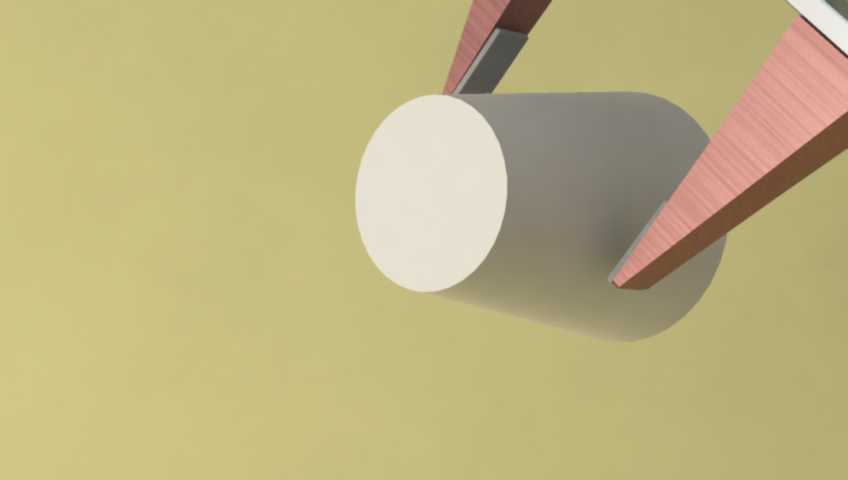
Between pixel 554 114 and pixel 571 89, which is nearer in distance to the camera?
pixel 554 114

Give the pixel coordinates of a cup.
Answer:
(532,205)

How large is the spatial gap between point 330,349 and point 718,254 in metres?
0.20

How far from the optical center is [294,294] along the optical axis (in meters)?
0.71

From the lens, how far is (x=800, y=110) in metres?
0.47

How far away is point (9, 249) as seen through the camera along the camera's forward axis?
2.393 ft

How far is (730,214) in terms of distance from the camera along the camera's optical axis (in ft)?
1.61

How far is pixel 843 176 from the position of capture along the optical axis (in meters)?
0.72

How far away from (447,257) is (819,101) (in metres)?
0.10

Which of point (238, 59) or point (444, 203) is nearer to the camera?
point (444, 203)

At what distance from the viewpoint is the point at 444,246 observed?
1.630ft

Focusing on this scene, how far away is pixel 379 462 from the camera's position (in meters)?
0.68

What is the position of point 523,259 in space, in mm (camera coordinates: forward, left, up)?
(497, -24, -5)

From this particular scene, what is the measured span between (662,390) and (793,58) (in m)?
0.23

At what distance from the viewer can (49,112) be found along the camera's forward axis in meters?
0.76

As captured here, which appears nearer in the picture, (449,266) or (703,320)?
(449,266)

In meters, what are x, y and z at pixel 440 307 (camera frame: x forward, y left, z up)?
(0.706, -0.006, -0.023)
